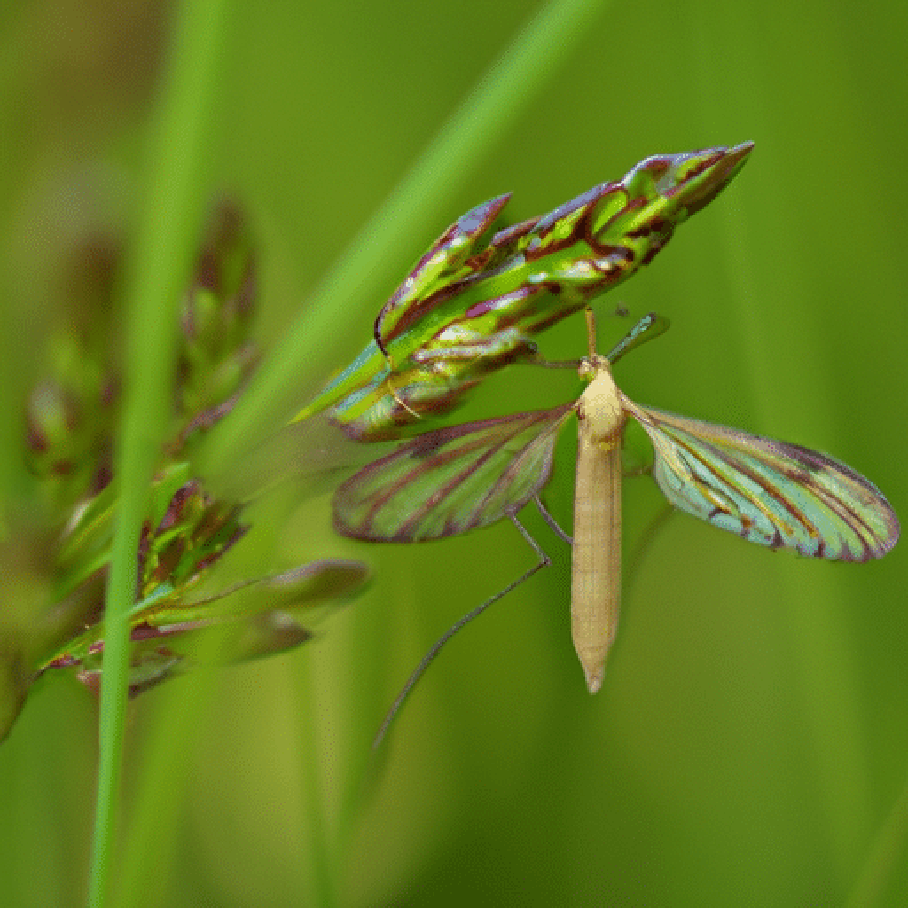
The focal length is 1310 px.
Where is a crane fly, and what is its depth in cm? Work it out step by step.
Location: (680, 469)
Endpoints: (339, 490), (882, 495)
Size in the image = √((882 − 339)² + (495 − 490)²) = 543 px
Real size ≈ 3.4 cm
Distance = focal length × real size / size in the image = 1310 × 3.4 / 543 = 8.2 cm
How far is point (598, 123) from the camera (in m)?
0.117
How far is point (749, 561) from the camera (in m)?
0.110
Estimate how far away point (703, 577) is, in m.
0.111
